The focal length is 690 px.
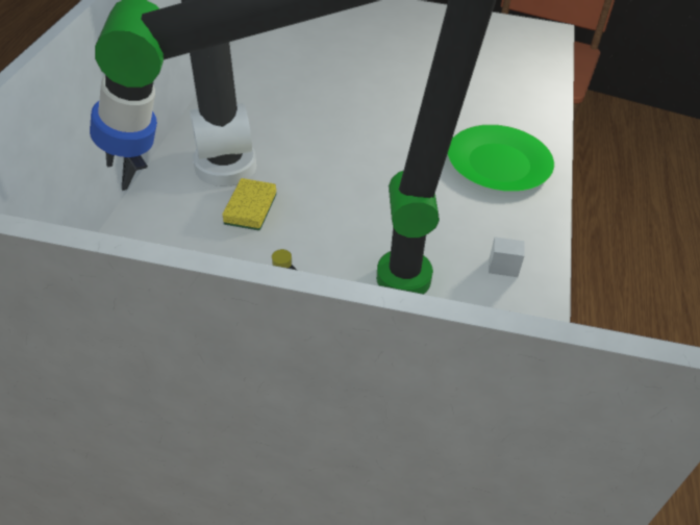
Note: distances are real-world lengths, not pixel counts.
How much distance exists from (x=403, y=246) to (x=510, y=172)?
0.44m

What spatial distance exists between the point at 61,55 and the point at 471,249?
2.510 ft

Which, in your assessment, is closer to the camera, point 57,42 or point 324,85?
point 57,42

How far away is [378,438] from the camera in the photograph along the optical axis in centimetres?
65.4

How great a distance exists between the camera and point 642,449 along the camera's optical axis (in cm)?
57.0

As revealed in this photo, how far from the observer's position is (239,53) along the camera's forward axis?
5.761 feet

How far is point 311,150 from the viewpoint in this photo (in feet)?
4.90

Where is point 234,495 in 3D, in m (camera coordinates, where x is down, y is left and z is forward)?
(0.274, 0.135, 0.821)

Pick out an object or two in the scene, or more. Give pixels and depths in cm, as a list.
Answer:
- plate [501, 157]: 149.3 cm
- sponge [249, 204]: 132.8 cm
- block [506, 256]: 122.0 cm

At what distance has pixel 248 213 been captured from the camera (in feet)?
4.30

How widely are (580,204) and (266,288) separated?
242.9 cm

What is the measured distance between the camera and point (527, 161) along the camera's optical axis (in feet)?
4.87

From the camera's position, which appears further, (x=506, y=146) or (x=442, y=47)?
(x=506, y=146)

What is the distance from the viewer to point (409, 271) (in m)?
1.18

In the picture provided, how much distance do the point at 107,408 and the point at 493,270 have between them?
2.437ft

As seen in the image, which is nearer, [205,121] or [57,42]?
[57,42]

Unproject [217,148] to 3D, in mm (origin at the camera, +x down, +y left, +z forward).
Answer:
(-220, 255, 1347)

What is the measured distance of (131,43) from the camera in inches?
32.60
